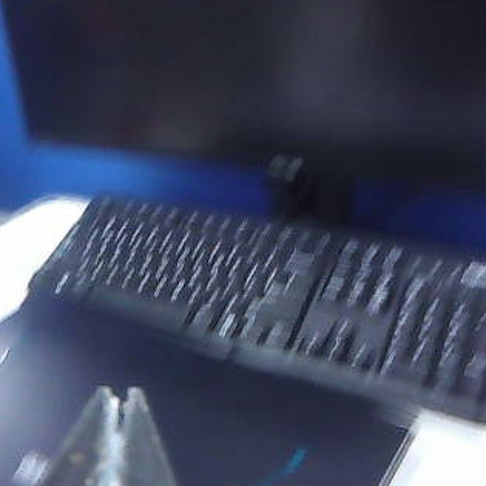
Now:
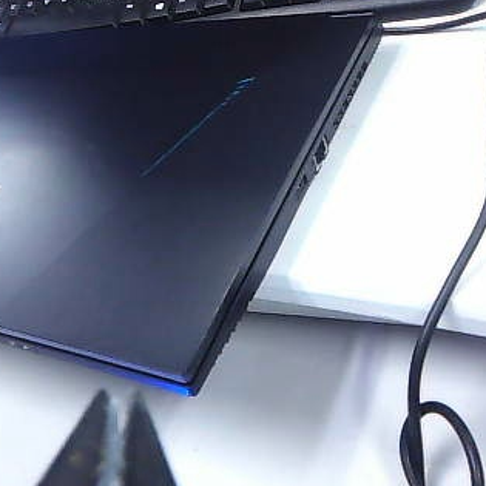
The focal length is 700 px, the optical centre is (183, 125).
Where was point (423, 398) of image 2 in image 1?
out of view
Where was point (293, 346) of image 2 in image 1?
out of view
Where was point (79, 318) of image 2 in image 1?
out of view
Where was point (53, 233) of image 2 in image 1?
out of view
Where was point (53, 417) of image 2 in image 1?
out of view
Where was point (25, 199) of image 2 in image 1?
out of view
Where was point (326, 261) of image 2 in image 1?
out of view
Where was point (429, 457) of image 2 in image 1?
out of view
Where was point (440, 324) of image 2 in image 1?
out of view
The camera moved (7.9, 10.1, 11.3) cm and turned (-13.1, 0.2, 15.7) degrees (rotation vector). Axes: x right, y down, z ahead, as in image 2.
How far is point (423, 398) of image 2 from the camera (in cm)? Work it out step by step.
Match in image 1: out of view, so can't triangulate
Estimated depth ≈ 26.8 cm
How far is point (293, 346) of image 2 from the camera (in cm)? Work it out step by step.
Match in image 1: out of view, so can't triangulate
Estimated depth ≈ 30.5 cm
